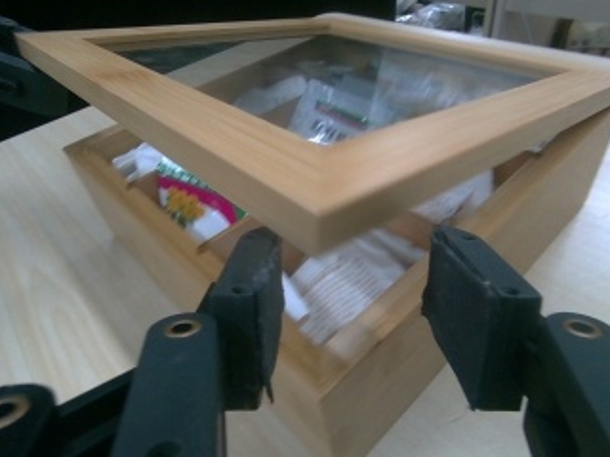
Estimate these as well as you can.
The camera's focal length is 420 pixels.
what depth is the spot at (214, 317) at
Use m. 0.071 meters
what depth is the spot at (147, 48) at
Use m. 0.244 meters
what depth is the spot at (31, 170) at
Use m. 0.393 meters
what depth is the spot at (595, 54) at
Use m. 1.791 meters
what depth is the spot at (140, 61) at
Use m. 0.225 meters
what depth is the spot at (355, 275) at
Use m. 0.178 meters
